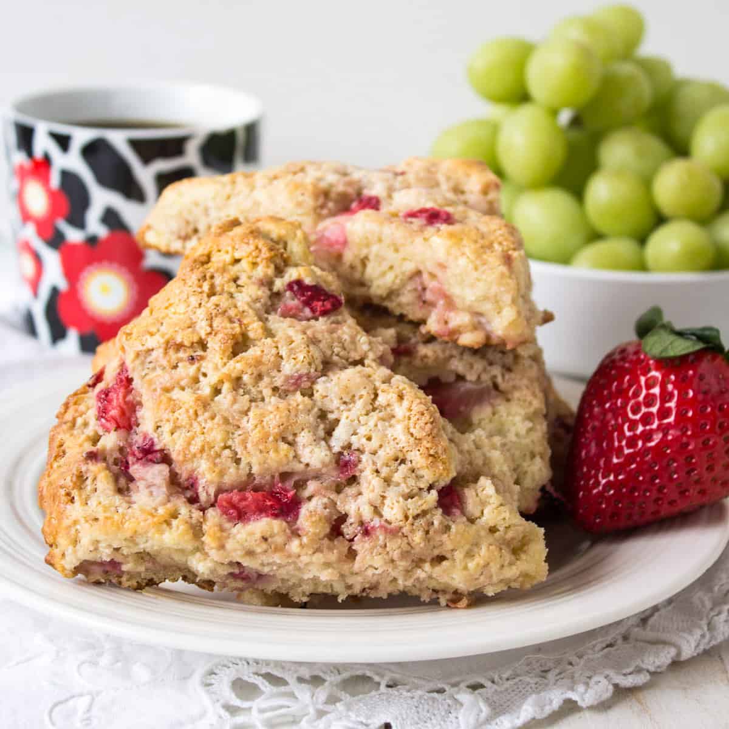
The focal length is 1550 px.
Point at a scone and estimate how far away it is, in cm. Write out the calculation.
Pixel: (269, 448)
Edge pixels: (83, 386), (542, 543)
Apparent span = √((542 - 83)² + (543 - 386)²) = 485 px
True span ≈ 9.6 cm
Depth = focal length × true span / apparent span = 1550 × 9.6 / 485 = 30.7 cm
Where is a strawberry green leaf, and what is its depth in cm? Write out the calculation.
Pixel: (669, 342)
Edge pixels: (643, 340), (707, 345)
Apparent span = √((707 - 643)² + (345 - 340)²) = 64 px
True span ≈ 1.4 cm
Depth = focal length × true span / apparent span = 1550 × 1.4 / 64 = 33.9 cm
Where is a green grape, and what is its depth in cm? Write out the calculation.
Pixel: (531, 146)
Edge pixels: (528, 103), (533, 186)
Apparent span = √((533 - 528)² + (186 - 103)²) = 83 px
True span ≈ 2.4 cm
Depth = focal length × true span / apparent span = 1550 × 2.4 / 83 = 44.8 cm
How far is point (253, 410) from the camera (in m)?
0.310
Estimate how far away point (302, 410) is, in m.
0.310
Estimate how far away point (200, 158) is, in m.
0.471
